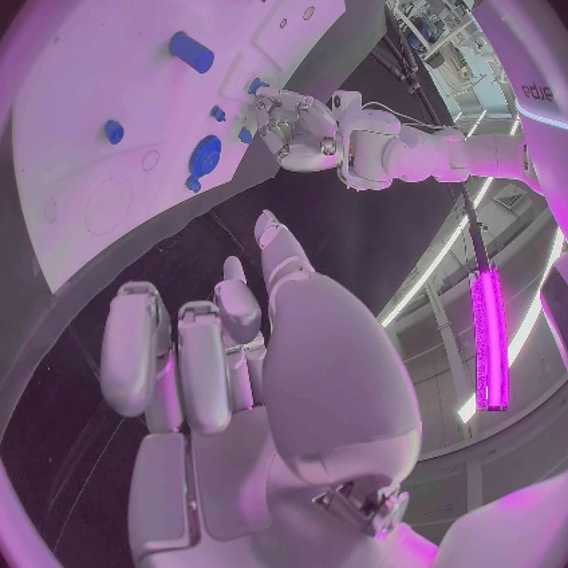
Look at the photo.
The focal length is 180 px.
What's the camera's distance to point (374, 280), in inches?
I'd say 49.1 inches.

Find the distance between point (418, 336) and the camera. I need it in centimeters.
The depth is 235.8 centimeters.

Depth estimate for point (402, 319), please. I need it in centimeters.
Around 263.2 centimeters.

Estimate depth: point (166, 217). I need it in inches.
Point (166, 217) sits about 10.8 inches away.

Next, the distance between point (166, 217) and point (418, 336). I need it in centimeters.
About 323.7 centimeters.

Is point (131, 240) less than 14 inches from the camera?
Yes.

